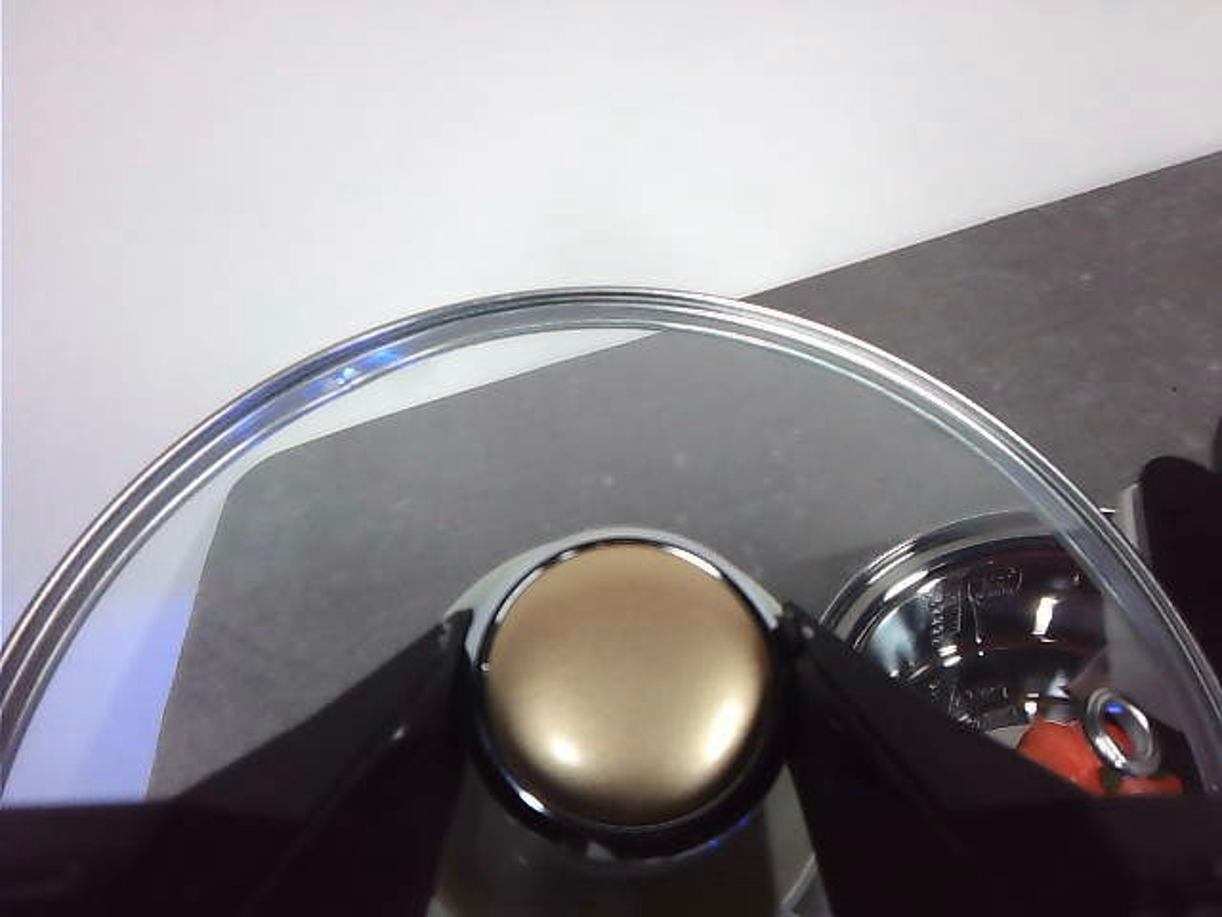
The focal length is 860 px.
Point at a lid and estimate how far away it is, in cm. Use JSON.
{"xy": [447, 449], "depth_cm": 83.4}
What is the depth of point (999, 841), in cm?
6.6
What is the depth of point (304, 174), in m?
0.693
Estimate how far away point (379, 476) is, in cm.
82.7
